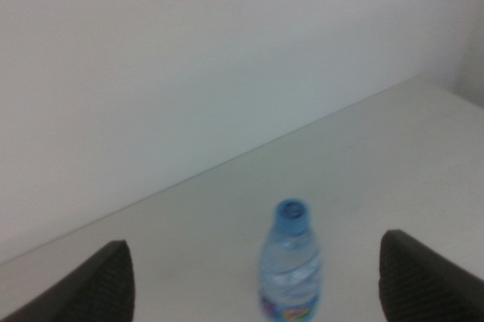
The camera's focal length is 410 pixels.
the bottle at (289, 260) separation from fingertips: 256 millimetres
